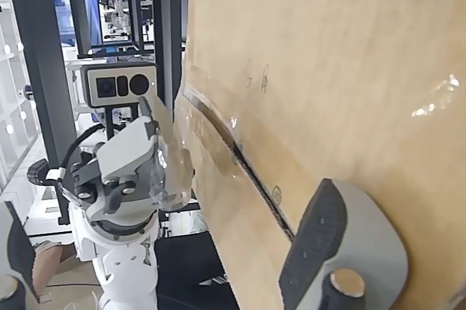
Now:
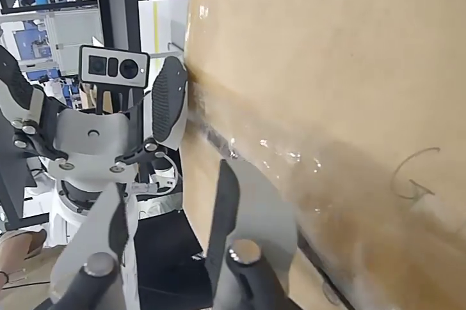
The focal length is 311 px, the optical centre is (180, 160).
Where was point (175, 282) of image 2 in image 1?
[199, 298]
